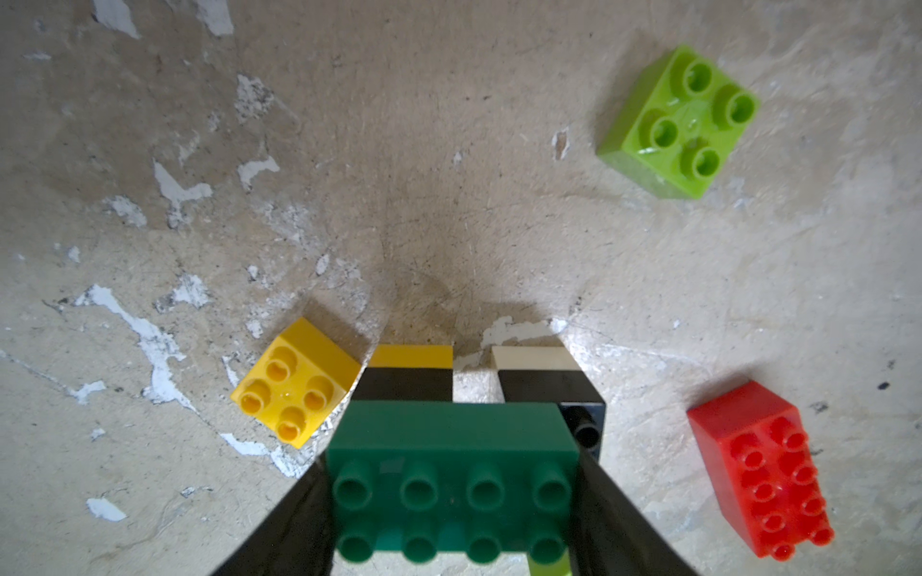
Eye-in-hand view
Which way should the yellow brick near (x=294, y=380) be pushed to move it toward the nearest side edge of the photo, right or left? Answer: left
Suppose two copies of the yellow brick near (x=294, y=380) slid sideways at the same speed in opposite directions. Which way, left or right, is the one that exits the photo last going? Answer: right
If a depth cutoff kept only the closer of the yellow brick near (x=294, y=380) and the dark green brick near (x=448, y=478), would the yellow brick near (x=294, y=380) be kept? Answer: no
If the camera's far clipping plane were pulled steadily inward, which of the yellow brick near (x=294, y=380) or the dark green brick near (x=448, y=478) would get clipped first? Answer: the yellow brick
